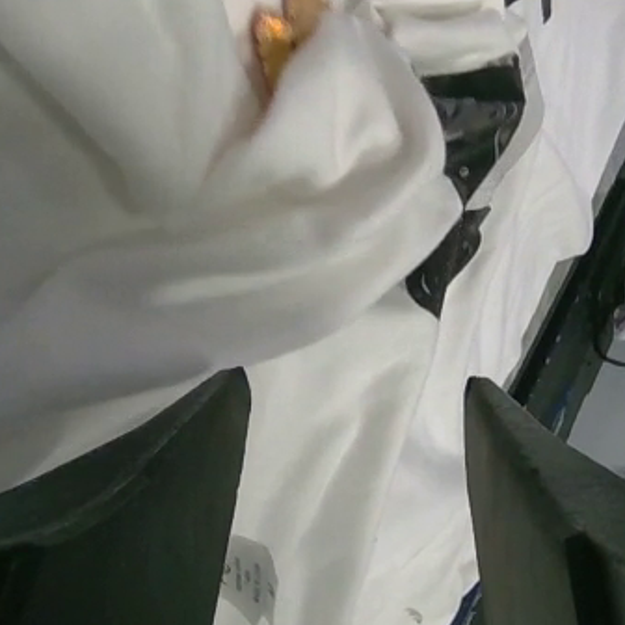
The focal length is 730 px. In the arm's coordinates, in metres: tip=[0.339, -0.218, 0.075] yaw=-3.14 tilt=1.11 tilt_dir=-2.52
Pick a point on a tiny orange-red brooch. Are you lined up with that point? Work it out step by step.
Tiny orange-red brooch: at (289, 12)
Going straight down, the gripper lands at: (164, 335)
Error right in the picture: about 0.035 m
Error up in the picture: about 0.074 m
Picture right, in the arm's axes = (cos(yaw), sin(yaw)) = (cos(-3.14), sin(-3.14)) = (-1.000, -0.002)
Picture up, in the arm's axes = (-sin(yaw), cos(yaw)) = (0.002, -1.000)
Move = error right * picture right + error up * picture up = 0.035 * (-1.000, -0.002) + 0.074 * (0.002, -1.000) = (-0.035, -0.074) m
New position = tip + move = (0.339, -0.218) + (-0.035, -0.074) = (0.304, -0.292) m
Distance to move = sqrt((-0.035)^2 + (-0.074)^2) = 0.082 m
Lined up (within 0.02 m)? 0.082 >= 0.02, so no
